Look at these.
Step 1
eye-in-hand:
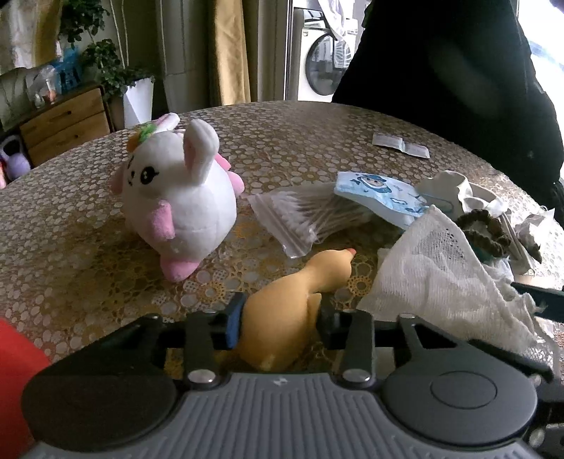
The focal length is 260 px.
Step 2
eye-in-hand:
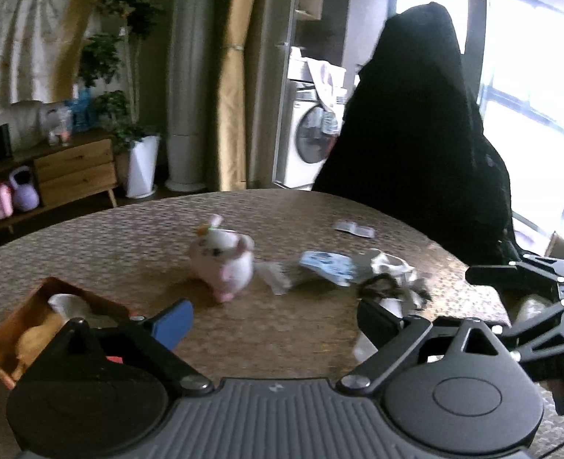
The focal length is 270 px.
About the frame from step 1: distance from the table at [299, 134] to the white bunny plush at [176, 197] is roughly 11.0 inches
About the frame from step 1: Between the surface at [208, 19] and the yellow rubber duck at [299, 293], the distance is 60.5 inches.
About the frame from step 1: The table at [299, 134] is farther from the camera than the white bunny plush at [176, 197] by 9.1 inches.
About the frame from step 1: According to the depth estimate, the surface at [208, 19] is 40.5 inches from the camera.
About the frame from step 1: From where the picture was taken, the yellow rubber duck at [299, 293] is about 5.0 inches away.
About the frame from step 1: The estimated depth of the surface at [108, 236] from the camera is 8.5 inches.
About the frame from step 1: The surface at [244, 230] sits 8.9 inches from the camera.
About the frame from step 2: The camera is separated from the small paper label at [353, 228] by 25.1 inches.
